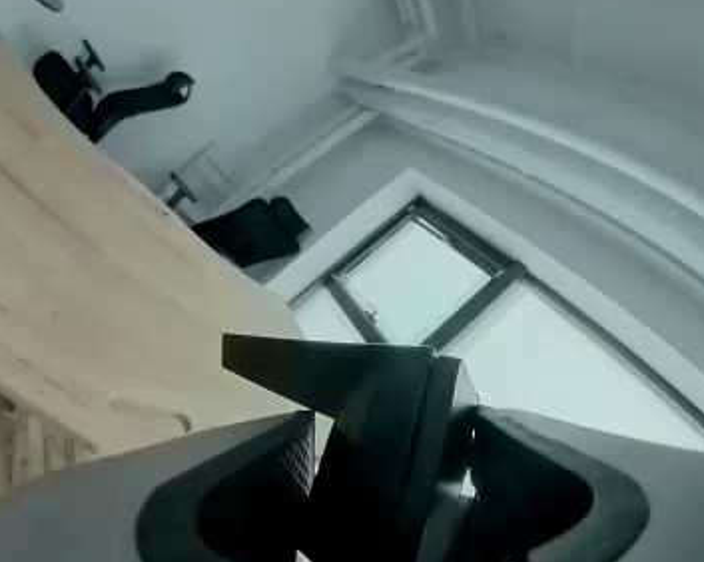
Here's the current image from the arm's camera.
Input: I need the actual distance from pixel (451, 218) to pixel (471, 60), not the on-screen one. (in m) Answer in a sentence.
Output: They're about 1.60 m apart.
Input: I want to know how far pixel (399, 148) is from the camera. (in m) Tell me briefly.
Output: 2.14 m.
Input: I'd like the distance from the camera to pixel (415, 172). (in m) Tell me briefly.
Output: About 1.96 m.
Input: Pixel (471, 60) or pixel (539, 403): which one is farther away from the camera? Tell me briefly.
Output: Farther: pixel (471, 60)
